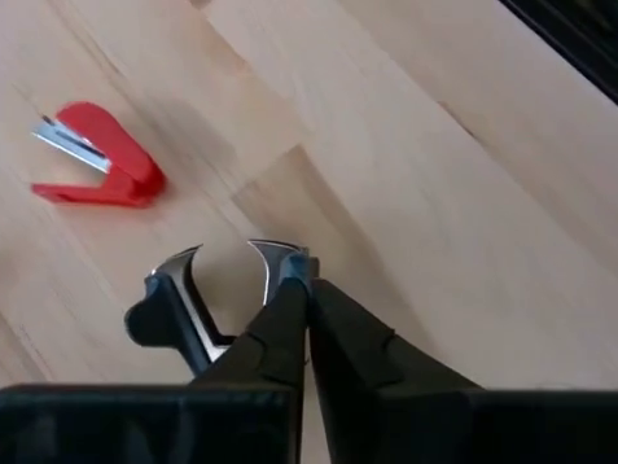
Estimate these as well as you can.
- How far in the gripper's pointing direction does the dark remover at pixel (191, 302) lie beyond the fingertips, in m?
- Along the gripper's pointing direction, the dark remover at pixel (191, 302) lies ahead of the fingertips by 0.014 metres.
